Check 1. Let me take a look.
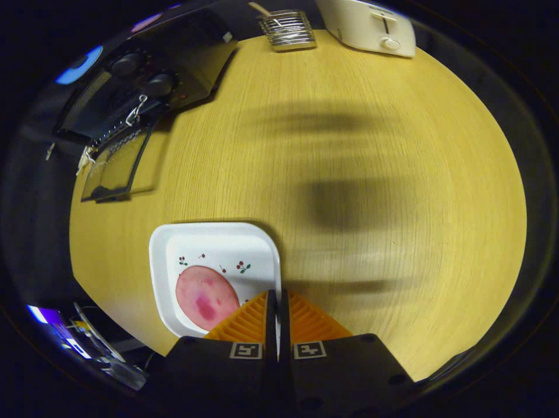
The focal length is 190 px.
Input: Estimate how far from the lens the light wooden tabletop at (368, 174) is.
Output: Maybe 5.8 inches.
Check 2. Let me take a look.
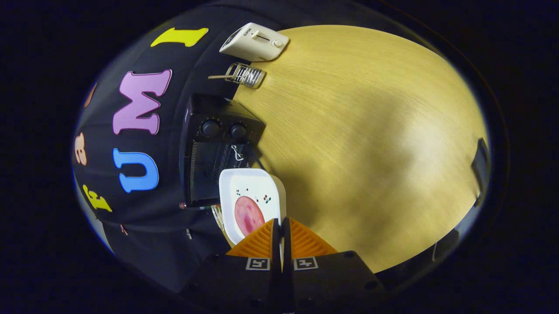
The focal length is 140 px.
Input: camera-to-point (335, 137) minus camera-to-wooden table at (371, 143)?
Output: The gap is 1.8 inches.
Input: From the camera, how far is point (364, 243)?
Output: Roughly 6.4 inches.
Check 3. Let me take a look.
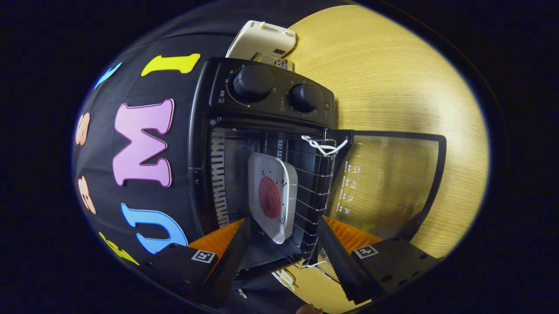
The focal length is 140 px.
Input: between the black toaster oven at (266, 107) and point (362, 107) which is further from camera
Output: Point (362, 107), it's more distant.
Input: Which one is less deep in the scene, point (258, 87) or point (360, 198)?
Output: The nearer one is point (258, 87).
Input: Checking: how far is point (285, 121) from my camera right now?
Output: Maybe 6.2 inches.
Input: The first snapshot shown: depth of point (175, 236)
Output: Maybe 7.1 inches.
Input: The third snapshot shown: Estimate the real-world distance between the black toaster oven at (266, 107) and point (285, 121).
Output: Roughly 1.2 inches.
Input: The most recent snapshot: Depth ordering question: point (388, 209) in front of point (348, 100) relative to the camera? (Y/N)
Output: Y
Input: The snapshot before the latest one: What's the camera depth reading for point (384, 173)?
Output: Close to 6.6 inches.
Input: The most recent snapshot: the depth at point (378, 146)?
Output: Looks like 6.0 inches.
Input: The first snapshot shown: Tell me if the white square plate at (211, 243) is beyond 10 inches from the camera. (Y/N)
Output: N
